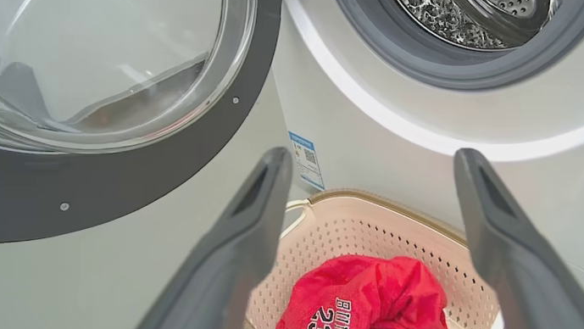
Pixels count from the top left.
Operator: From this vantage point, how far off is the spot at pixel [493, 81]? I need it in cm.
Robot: 38.0 cm.
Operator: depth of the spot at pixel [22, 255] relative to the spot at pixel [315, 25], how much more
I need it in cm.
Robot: 29.5 cm.
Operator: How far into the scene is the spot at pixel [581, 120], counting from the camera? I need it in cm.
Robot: 33.5 cm.
